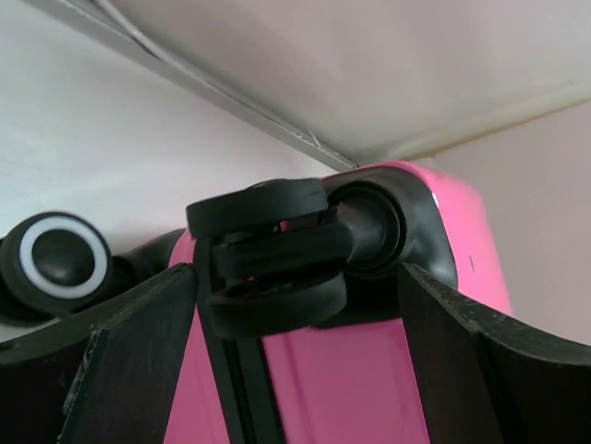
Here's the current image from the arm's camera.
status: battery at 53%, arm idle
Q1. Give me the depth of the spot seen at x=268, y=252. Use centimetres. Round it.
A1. 15 cm.

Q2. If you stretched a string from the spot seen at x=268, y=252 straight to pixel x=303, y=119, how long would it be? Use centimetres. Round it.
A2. 51 cm.

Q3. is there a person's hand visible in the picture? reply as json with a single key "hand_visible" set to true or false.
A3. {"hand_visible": false}

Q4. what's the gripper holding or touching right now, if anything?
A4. nothing that i can clearly see

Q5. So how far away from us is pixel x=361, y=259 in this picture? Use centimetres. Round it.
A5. 18 cm.

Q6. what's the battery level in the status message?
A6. 53%

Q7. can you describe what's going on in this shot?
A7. two dark gripper fingers reach in from the bottom edge toward a bright pink object with black parts, which looks like a suitcase. a black double wheel sits between the fingers, and another round black part with a pale ring is off to the left. the background is plain pale surfaces with a long strip or edge running across the top.

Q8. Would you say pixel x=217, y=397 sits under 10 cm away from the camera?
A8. No.

